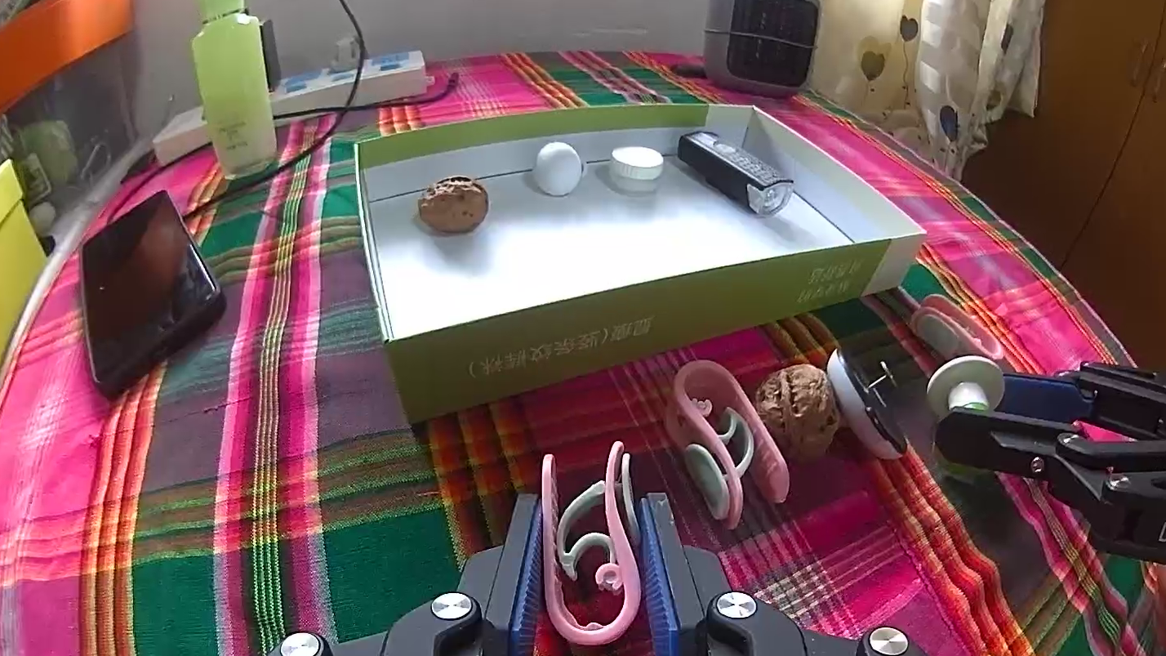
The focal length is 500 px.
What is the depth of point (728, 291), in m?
0.16
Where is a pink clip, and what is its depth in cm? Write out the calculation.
Location: (705, 388)
Endpoints: (685, 459), (760, 418)
Span in the image = sqrt((760 - 685)^2 + (459 - 418)^2) = 85 px
Actual span: about 2.5 cm
Distance = focal length * actual span / span in the image = 500 * 2.5 / 85 = 14.7 cm
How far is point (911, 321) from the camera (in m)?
0.20
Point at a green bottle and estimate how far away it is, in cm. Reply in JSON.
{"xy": [229, 42], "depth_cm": 19.1}
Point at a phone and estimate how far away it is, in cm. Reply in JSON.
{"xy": [171, 277], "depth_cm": 17.2}
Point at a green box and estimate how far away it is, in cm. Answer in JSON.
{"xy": [714, 269], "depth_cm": 15.2}
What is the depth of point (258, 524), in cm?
12.1
